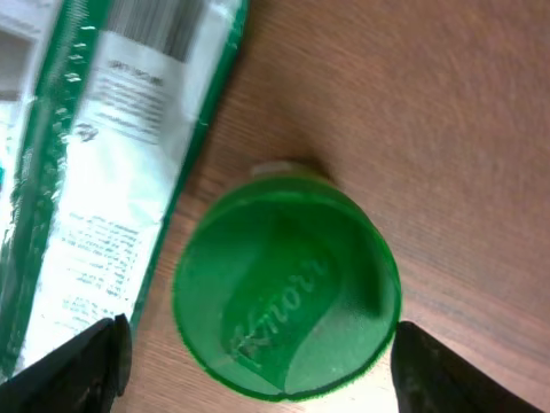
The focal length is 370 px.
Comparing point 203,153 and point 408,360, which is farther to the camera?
point 203,153

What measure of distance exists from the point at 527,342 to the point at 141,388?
0.210m

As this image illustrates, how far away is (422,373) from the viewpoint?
79 mm

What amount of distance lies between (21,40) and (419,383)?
0.188m

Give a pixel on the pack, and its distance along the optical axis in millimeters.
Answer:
(84, 172), 162 millimeters

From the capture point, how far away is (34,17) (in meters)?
0.148

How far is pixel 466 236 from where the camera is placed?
189mm

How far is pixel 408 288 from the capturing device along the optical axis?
0.195 meters

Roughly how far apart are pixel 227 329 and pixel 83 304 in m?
0.113

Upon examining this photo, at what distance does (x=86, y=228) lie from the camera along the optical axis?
0.171m

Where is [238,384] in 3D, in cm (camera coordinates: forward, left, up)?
(11.0, 1.1, -5.3)

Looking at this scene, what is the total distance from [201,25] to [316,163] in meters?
0.080

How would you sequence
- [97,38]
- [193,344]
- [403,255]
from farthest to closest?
[403,255], [97,38], [193,344]

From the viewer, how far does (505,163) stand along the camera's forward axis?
182mm

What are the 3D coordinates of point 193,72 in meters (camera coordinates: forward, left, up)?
(0.158, 0.036, 0.058)

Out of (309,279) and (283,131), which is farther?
(283,131)

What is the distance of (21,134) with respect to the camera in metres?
0.156

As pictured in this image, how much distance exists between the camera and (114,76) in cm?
15.3
